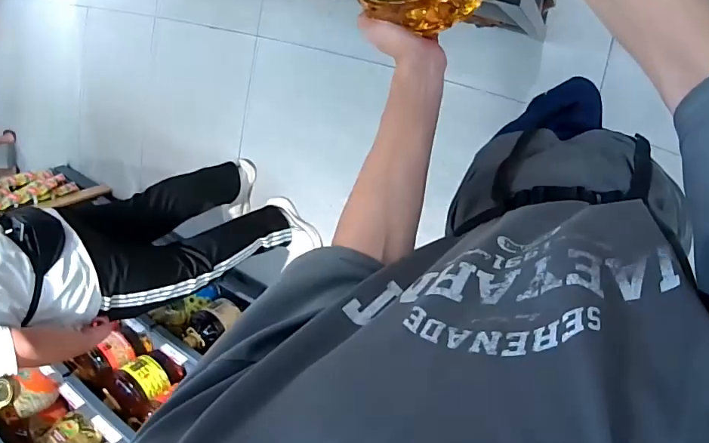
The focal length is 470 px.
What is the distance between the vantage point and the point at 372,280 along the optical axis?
37.7 centimetres

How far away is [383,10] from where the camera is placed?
17.87 inches

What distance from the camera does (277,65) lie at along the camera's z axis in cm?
160.6

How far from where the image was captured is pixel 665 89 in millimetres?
223

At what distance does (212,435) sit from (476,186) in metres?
0.429

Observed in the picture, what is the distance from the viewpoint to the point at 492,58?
4.459ft

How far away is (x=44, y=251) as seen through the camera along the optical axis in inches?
37.02

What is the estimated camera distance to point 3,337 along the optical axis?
0.746 metres

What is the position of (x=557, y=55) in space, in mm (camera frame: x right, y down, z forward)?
(604, -466, 1204)

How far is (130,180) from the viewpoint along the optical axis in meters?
2.366

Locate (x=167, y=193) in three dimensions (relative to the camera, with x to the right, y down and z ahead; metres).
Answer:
(-0.631, -0.084, 1.482)

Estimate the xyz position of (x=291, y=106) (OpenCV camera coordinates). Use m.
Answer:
(-0.229, -0.418, 1.642)

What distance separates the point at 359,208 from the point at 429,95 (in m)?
0.135

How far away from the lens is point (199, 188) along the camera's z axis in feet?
5.210
